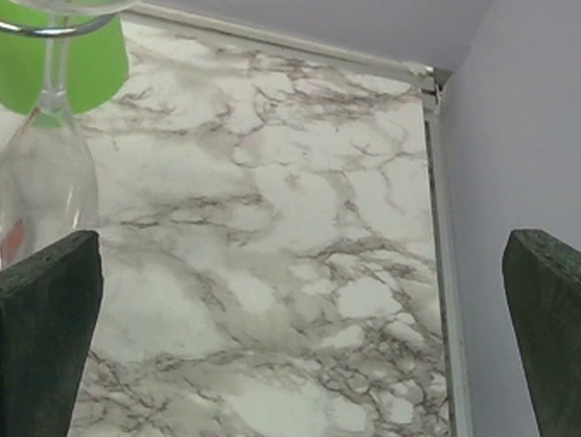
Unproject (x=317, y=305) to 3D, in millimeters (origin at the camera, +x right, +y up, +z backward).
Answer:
(23, -73, -586)

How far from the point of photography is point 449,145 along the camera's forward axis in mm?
767

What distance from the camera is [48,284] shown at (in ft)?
0.407

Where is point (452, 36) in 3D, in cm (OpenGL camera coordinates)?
(18.4, 20.6, -74.3)

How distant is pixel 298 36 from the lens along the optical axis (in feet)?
2.454

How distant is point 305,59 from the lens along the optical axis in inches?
28.93

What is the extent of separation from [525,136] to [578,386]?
20.91 inches

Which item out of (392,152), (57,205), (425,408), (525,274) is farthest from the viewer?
(392,152)

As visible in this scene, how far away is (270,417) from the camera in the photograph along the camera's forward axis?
20.84 inches

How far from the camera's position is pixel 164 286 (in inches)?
22.07

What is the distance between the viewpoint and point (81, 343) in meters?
0.140

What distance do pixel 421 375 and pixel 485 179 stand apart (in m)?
0.211

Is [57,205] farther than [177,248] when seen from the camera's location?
No

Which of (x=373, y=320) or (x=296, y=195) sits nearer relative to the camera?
(x=373, y=320)

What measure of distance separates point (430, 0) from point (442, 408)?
1.355ft

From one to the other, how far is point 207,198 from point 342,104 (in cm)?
19.3

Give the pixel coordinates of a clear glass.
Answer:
(45,181)

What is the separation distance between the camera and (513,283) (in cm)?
14.2
